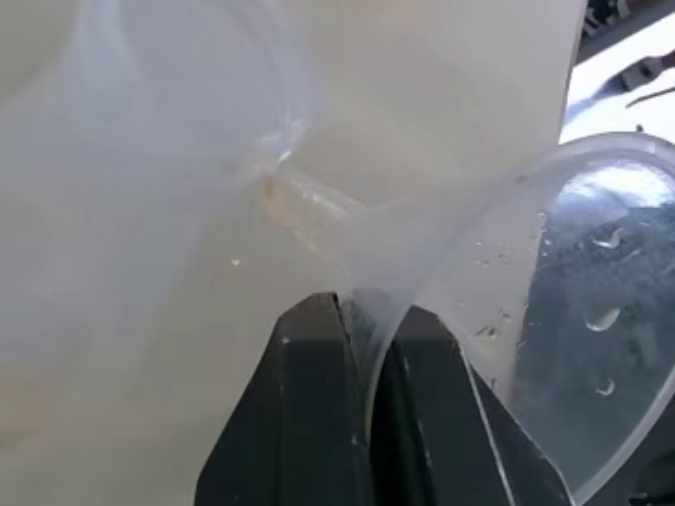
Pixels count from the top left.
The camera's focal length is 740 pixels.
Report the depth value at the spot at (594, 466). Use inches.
5.1 in.

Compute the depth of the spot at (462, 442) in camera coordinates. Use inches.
2.6 in.

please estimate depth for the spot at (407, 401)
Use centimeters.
7.0 cm.

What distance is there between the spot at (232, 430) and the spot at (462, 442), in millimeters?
21 mm.

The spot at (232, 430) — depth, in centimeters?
6.8 cm.

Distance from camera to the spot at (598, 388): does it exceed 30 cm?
Nope.

